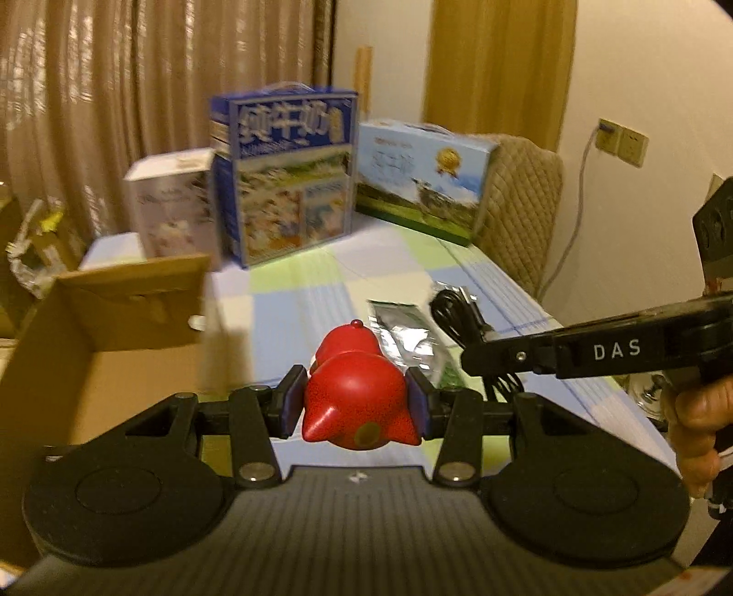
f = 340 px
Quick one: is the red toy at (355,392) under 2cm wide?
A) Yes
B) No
B
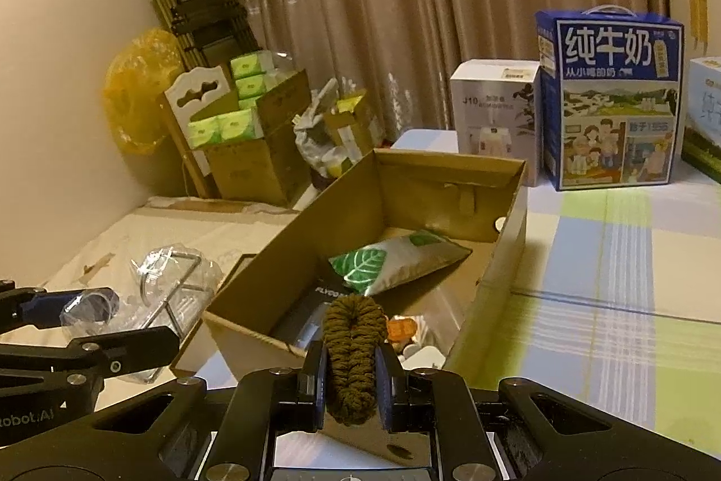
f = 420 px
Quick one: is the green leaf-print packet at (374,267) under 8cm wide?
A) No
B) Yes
B
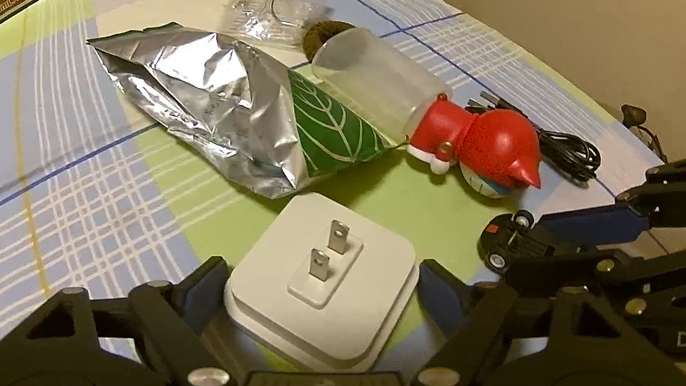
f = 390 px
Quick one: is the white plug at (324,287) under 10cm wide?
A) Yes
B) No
A
